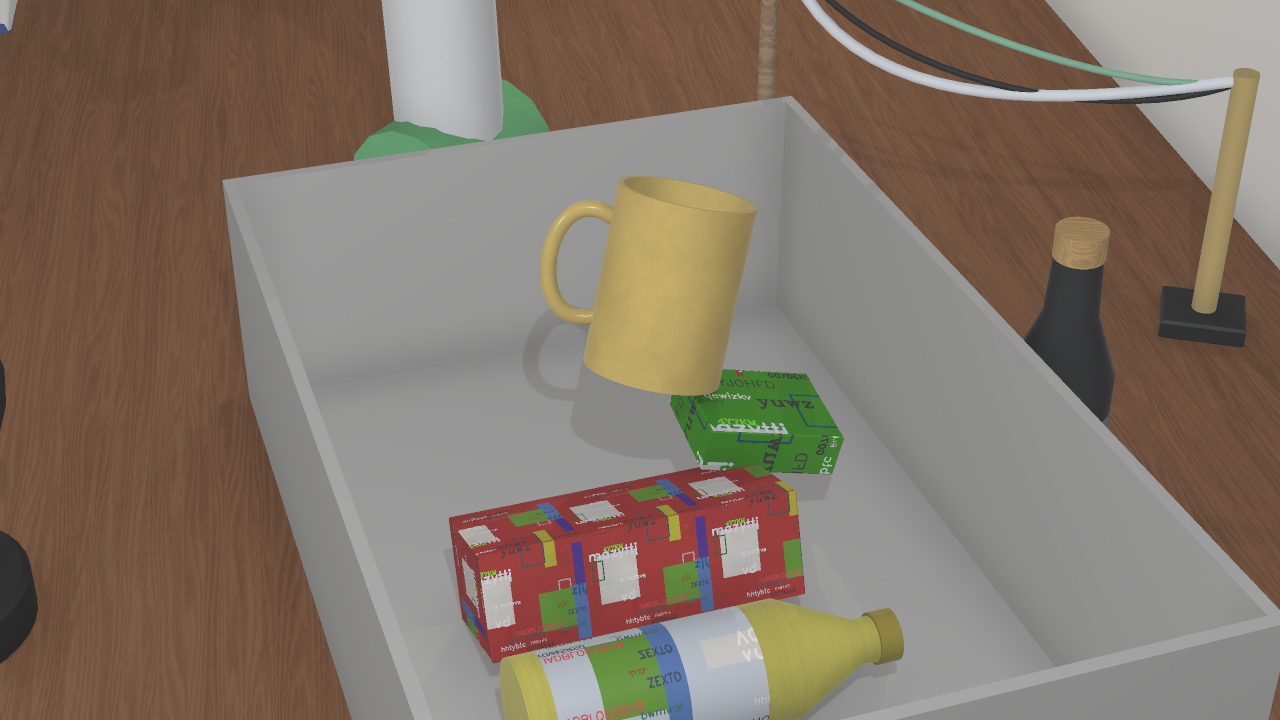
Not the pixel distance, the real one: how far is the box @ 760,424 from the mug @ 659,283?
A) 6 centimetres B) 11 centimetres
B

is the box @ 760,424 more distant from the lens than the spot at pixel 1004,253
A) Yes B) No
B

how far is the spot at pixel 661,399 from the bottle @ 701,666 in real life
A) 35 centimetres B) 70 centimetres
A

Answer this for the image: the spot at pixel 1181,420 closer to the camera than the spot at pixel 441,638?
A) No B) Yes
A

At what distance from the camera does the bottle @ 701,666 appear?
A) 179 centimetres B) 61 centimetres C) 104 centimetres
C

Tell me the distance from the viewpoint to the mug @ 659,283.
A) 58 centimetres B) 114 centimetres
B

